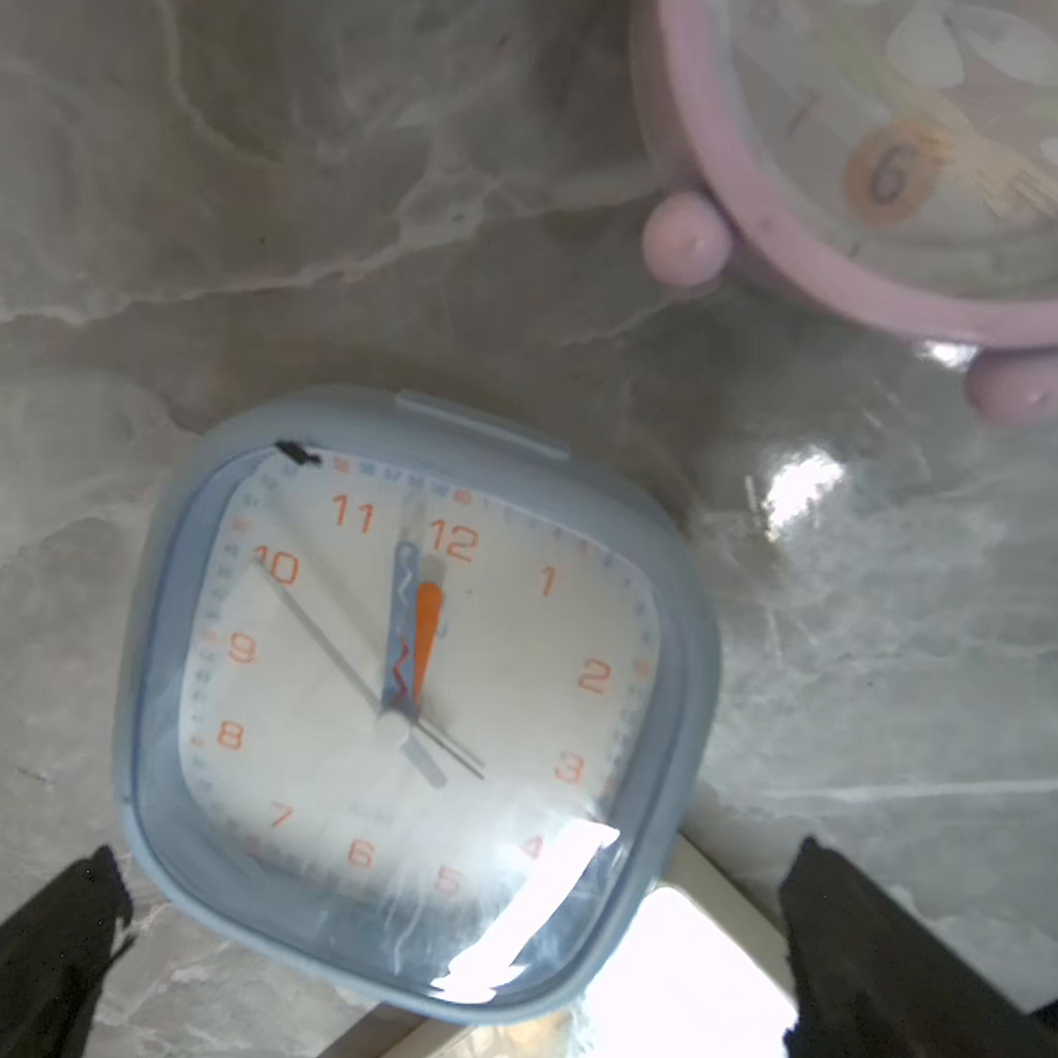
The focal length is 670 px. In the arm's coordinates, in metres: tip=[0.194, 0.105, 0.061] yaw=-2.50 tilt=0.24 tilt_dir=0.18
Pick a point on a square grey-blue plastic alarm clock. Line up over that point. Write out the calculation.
Square grey-blue plastic alarm clock: pixel (419, 688)
Spot straight below the gripper: (472, 778)
Offset right in the picture: about -0.009 m
Offset up in the picture: about 0.016 m
Picture right, in the arm's axes = (cos(yaw), sin(yaw)) = (cos(-2.50), sin(-2.50)) = (-0.801, -0.598)
Picture up, in the arm's axes = (-sin(yaw), cos(yaw)) = (0.598, -0.801)
Move = offset right * picture right + offset up * picture up = -0.009 * (-0.801, -0.598) + 0.016 * (0.598, -0.801) = (0.017, -0.007) m
New position = tip + move = (0.194, 0.105) + (0.017, -0.007) = (0.211, 0.098) m
Length of the move = sqrt(0.017^2 + (-0.007)^2) = 0.018 m
Lined up before moving (within 0.02 m)? 0.018 < 0.02, so yes
